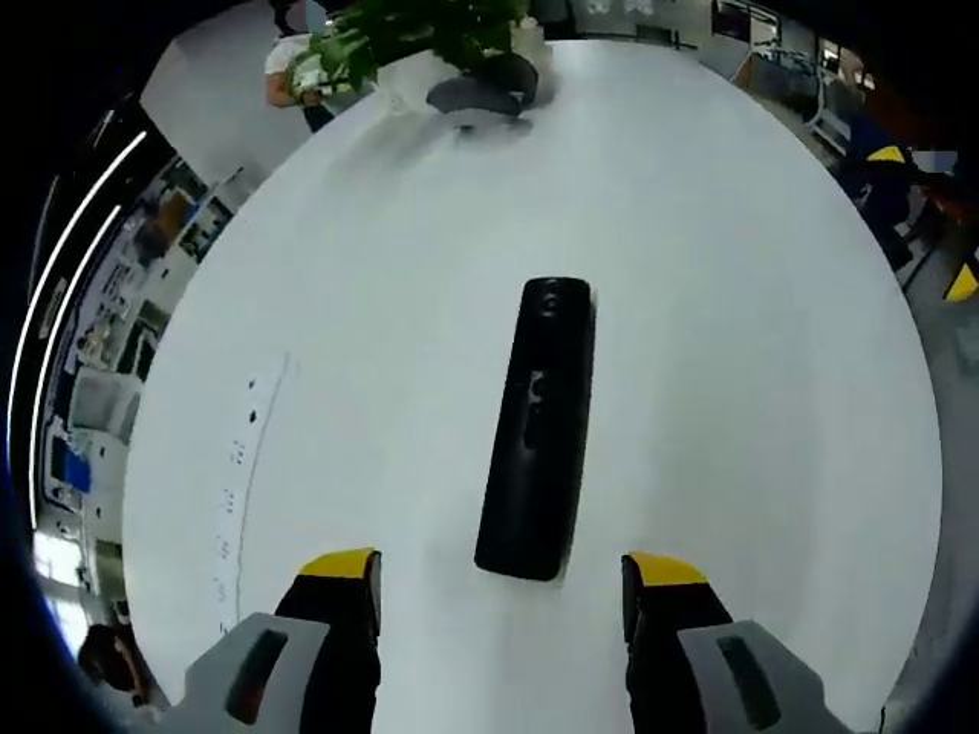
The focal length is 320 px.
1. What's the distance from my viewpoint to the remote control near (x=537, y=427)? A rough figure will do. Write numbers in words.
Sixteen centimetres
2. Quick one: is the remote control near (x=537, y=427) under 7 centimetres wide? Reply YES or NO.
YES
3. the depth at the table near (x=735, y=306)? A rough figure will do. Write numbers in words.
Seventeen centimetres
